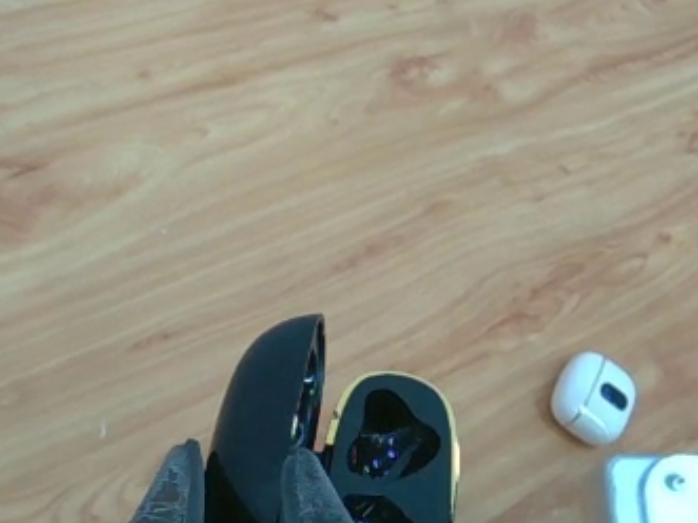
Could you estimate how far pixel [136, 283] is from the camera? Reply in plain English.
Pixel [136, 283] appears at a camera distance of 48.9 centimetres.
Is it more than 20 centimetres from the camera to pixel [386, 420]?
no
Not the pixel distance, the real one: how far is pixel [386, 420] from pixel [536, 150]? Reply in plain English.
The segment joining pixel [386, 420] and pixel [536, 150] has a length of 52.1 centimetres.
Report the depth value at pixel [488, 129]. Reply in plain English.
Measured from the camera, pixel [488, 129] is 65.5 centimetres away.
